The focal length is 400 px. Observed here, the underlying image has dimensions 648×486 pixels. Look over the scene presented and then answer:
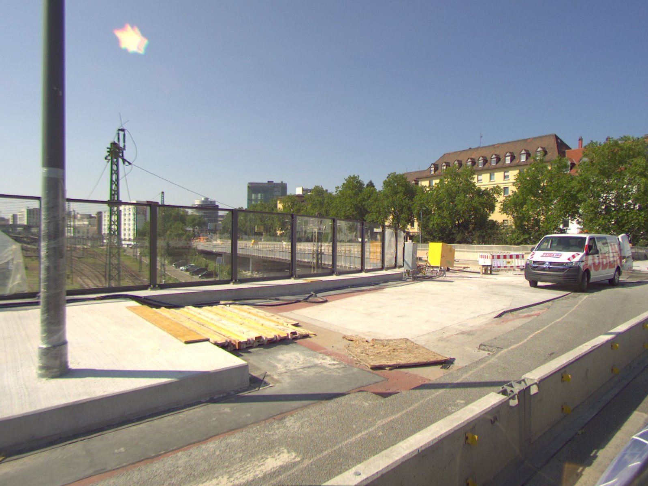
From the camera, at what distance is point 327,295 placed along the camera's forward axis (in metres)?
10.6

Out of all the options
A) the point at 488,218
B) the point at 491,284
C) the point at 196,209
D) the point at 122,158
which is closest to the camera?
the point at 196,209

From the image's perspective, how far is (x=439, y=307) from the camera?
9.33 metres

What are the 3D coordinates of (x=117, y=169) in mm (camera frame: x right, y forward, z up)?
(-9524, 18492, 3274)

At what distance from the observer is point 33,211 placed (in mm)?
7400

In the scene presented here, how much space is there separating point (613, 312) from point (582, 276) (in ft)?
17.1

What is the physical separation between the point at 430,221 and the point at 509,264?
49175mm

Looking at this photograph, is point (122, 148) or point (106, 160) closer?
point (122, 148)

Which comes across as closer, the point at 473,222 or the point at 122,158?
the point at 122,158

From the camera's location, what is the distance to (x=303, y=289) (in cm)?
1087

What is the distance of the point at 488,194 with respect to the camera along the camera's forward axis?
76588 millimetres

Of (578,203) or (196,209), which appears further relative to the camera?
(578,203)

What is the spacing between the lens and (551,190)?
61.7 metres

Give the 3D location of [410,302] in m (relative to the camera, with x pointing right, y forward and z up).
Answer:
(2.14, 9.94, -1.41)

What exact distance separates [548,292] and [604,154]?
5239 cm

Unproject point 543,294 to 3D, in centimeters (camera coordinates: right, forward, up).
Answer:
(673, 1237, -151)

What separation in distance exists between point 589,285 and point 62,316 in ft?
54.7

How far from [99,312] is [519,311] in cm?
887

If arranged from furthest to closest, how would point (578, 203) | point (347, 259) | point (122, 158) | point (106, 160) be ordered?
point (578, 203) > point (347, 259) > point (106, 160) > point (122, 158)

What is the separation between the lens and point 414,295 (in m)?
11.1

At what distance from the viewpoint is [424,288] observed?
1268 centimetres

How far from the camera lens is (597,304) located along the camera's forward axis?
990 cm

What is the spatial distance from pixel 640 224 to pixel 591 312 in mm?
57548
